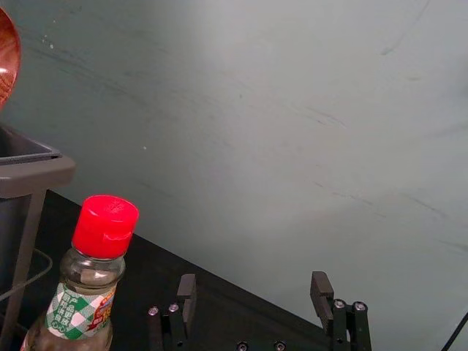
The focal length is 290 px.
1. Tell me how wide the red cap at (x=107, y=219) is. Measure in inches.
1.1 in
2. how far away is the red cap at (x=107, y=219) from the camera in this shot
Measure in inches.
5.8 in
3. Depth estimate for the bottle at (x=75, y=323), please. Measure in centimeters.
15.7 cm
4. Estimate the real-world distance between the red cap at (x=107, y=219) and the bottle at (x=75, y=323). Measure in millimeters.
64 mm
